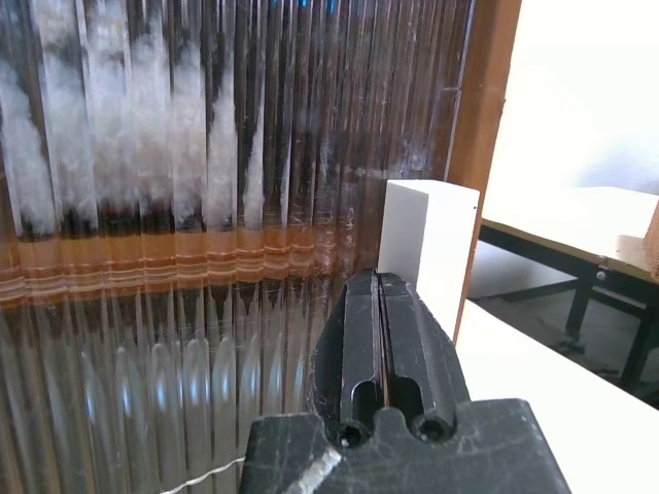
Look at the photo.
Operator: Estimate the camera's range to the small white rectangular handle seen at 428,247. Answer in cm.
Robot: 11.7 cm
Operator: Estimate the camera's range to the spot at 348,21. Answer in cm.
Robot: 12.3 cm
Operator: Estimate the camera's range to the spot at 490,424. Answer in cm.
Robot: 6.3 cm
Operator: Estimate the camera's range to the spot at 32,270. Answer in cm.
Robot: 10.7 cm
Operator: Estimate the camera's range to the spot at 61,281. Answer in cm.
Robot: 11.2 cm
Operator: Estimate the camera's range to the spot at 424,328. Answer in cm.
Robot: 8.7 cm
